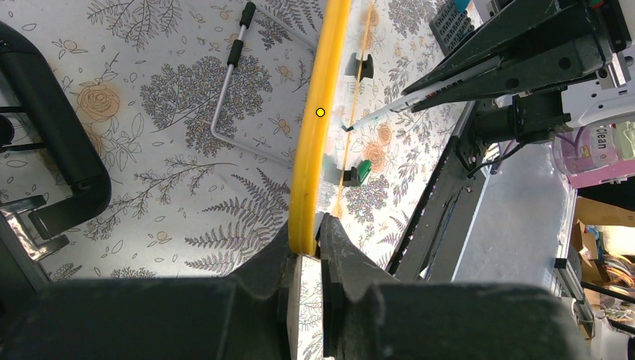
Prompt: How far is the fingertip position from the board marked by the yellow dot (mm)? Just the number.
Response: 69

